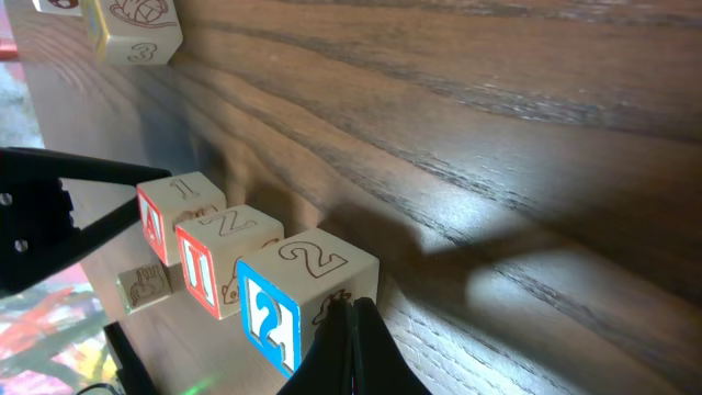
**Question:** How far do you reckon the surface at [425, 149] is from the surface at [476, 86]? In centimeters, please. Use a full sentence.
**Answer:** A straight line from the surface at [425, 149] to the surface at [476, 86] would be 1.9 centimeters long.

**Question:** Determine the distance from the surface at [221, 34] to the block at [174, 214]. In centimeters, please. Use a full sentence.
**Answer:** The vector from the surface at [221, 34] to the block at [174, 214] has a length of 7.6 centimeters.

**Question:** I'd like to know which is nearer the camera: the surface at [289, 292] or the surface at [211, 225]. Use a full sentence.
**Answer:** Comparing the surface at [289, 292] and the surface at [211, 225], the smaller distance from the camera belongs to the surface at [289, 292].

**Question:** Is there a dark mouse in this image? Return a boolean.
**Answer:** False

